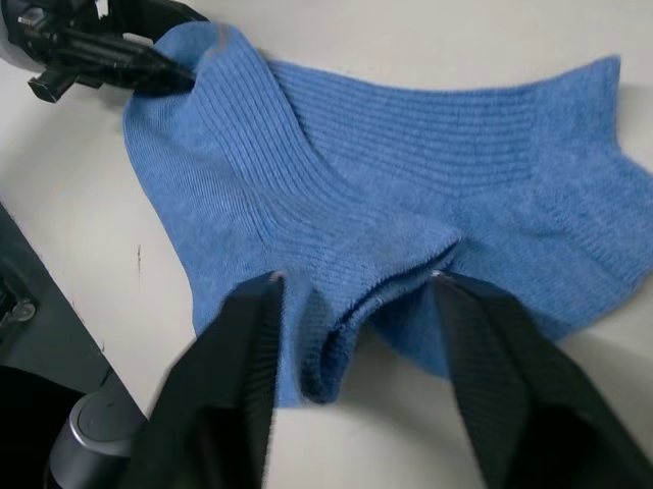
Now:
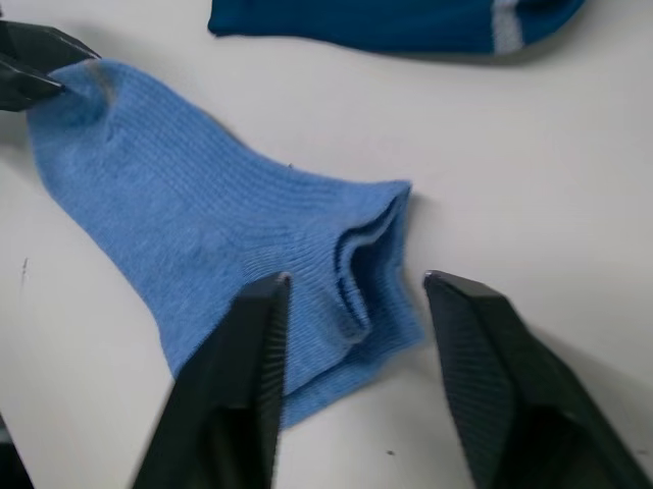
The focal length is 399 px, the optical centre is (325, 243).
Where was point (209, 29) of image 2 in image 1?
out of view
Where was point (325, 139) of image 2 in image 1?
[464, 57]
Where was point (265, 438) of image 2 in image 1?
on the gripper
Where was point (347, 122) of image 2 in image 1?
[488, 34]
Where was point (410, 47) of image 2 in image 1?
out of view
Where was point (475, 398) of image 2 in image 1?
on the gripper
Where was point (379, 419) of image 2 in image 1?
[638, 340]
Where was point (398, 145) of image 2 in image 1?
[564, 40]
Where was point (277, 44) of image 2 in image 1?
out of view
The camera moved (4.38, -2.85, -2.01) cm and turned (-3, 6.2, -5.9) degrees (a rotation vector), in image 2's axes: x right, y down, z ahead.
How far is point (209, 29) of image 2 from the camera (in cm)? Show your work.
In image 1: out of view, so can't triangulate
Depth ≈ 22.0 cm
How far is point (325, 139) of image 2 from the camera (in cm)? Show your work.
In image 1: (464, 57)
Lens distortion: small
With the camera's turn undone = (464, 57) rotated by (3, -6.2, 5.9) degrees = (439, 51)
Shift in x = 439 - 325 = 114 px
Pixels from centre = 439 - 325 = 114 px
Depth = (focal length · move right - pixels from centre · move ahead) / shift = (399 · 4.38 - 114 · (-2.01)) / 114 = (1747.62 - (-229.14)) / 114 = 1976.76 / 114 = 17.3 cm
